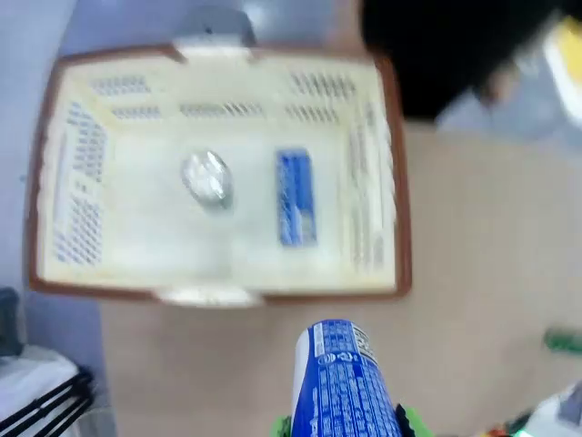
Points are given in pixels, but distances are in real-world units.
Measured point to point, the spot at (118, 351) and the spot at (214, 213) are 29.1 cm apart.
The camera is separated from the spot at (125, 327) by 47.1 cm.
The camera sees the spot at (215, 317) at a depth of 50.5 cm.
